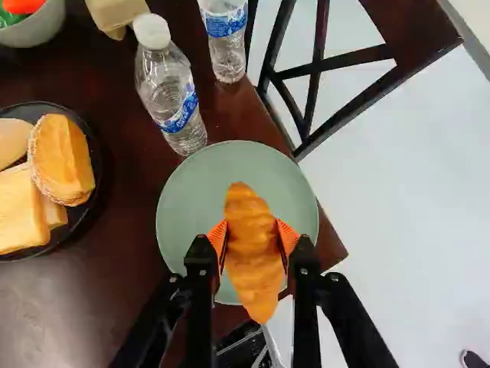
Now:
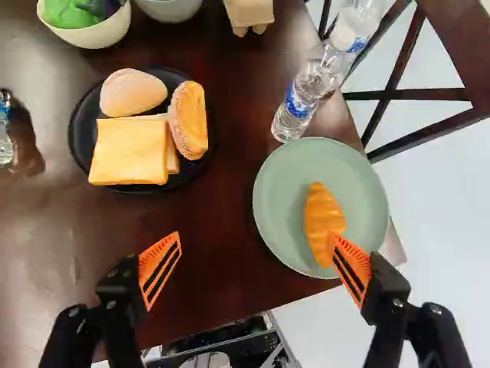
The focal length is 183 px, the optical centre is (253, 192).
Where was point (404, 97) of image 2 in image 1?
[332, 67]
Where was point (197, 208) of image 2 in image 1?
[98, 257]
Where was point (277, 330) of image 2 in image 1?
[264, 330]
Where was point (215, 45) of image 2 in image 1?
[91, 58]
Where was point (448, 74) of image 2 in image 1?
hidden
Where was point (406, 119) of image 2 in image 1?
[362, 82]
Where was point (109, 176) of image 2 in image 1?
out of view
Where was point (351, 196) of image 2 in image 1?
[275, 200]
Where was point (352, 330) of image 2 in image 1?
hidden
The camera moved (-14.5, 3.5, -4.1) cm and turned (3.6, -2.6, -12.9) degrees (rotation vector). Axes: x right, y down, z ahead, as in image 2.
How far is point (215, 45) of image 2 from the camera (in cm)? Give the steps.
Match in image 1: (91, 58)
Lens distortion: too large to triangulate
Depth by eye ≈ 40.1 cm
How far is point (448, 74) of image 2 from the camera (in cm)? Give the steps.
Match in image 1: hidden, so can't triangulate
Depth by eye ≈ 140.2 cm
